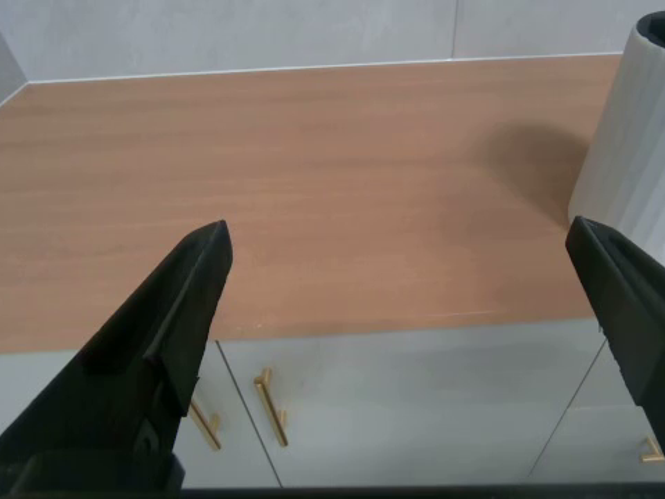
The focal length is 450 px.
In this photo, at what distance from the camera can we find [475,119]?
658mm

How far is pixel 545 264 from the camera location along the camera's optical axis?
17.04 inches

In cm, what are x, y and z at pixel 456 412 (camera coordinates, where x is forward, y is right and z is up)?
(54.9, 15.7, -20.5)

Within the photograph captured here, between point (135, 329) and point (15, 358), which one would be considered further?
point (15, 358)

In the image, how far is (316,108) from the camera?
707 mm

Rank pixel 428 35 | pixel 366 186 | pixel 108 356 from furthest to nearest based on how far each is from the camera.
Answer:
pixel 428 35 → pixel 366 186 → pixel 108 356

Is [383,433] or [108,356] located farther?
[383,433]

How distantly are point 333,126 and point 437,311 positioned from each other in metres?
0.362

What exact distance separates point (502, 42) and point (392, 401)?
0.665 meters

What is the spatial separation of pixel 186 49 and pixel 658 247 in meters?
0.775

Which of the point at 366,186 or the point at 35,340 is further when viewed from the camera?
the point at 366,186

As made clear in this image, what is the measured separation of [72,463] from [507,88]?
80.6cm

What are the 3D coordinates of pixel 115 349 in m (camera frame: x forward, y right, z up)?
(0.086, -0.040, -0.019)

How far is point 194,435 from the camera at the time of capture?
55.7cm

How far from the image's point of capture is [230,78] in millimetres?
813

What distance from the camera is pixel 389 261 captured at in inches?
17.76

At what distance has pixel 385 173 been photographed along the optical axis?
565 mm

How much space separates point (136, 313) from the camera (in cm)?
9.2

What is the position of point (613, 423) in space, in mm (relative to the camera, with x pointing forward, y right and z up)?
(624, 417, -259)

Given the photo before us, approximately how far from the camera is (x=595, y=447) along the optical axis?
698 mm

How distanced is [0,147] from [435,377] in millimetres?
676

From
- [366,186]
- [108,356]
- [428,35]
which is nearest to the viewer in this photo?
[108,356]

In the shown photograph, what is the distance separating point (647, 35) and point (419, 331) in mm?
312
